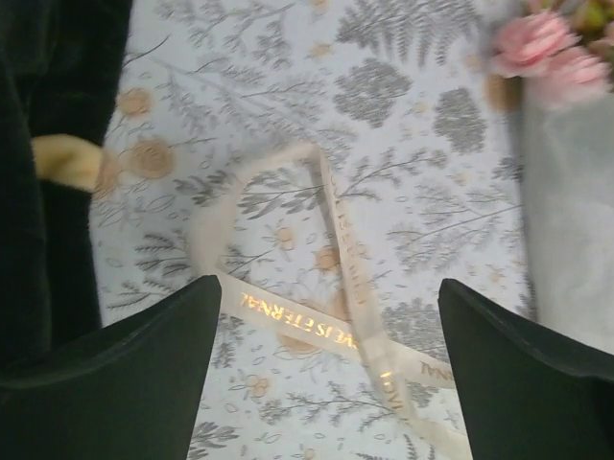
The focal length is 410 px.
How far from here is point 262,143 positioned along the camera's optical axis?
1.007 ft

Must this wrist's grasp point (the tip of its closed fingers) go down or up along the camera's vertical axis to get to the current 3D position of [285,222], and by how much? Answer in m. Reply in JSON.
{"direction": "up", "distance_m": 0.026}

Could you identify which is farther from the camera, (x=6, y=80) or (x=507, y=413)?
(x=6, y=80)

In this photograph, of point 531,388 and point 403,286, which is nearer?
point 531,388

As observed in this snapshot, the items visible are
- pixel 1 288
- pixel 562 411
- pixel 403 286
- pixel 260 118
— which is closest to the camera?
pixel 562 411

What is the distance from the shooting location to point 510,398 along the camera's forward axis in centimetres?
8.7

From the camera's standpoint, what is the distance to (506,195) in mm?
372

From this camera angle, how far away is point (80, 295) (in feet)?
0.85

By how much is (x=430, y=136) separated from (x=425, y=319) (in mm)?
157

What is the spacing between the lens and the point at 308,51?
1.058ft

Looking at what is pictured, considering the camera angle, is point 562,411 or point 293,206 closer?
point 562,411

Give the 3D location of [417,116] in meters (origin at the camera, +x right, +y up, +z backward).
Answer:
(0.096, 0.098, -0.349)

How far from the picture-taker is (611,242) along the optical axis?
1.108 feet

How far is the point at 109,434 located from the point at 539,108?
0.39 m

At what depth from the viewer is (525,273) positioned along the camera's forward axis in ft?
1.22

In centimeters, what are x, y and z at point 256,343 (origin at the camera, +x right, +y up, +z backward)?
(-3.5, -8.1, -29.6)

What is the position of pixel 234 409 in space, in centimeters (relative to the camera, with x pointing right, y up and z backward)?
(-5.0, -12.5, -28.9)

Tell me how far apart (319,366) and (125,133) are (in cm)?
21.2

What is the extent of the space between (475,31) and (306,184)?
22.6cm

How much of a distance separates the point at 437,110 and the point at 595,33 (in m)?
0.15

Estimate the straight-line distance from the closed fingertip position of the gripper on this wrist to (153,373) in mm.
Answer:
70

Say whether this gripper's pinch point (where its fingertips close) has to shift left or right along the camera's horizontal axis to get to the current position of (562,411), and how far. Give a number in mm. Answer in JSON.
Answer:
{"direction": "right", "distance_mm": 34}

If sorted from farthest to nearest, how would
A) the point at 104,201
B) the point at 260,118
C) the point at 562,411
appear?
the point at 260,118, the point at 104,201, the point at 562,411

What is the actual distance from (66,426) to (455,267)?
329 millimetres

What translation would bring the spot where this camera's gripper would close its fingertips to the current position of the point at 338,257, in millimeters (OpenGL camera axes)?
(15, -1, -170)

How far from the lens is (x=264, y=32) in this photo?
1.027 feet

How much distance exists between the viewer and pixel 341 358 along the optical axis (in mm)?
314
